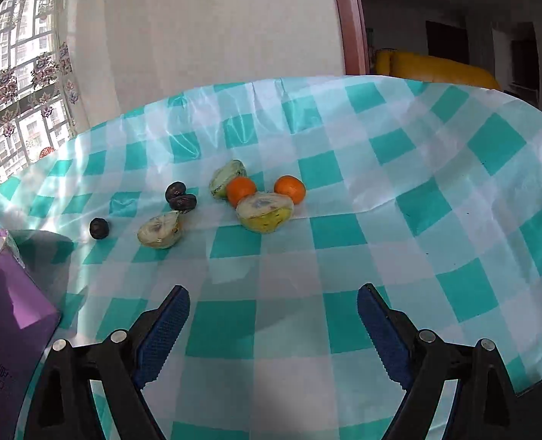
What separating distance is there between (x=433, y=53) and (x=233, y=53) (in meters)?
3.777

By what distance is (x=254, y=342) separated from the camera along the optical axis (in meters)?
0.160

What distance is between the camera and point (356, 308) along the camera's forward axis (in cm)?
17.1

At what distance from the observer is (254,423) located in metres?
0.109

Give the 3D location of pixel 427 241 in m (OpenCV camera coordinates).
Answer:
(0.166, 0.022, 0.209)

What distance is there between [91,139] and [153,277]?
15.78 inches

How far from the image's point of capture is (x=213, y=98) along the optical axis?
0.363m

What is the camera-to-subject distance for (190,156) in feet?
1.308

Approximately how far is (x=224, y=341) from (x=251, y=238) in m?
0.124

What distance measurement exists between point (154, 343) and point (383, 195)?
10.80 inches

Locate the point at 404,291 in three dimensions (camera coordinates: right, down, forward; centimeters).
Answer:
(11.5, 6.1, 17.3)

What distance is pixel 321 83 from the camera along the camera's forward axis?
0.336m

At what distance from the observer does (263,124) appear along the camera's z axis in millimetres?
371

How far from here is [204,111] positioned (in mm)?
370

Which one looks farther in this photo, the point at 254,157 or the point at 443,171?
the point at 254,157

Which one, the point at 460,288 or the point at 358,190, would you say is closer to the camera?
the point at 460,288

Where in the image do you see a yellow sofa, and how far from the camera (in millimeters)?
(441, 68), 787 millimeters

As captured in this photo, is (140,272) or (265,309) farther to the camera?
(140,272)
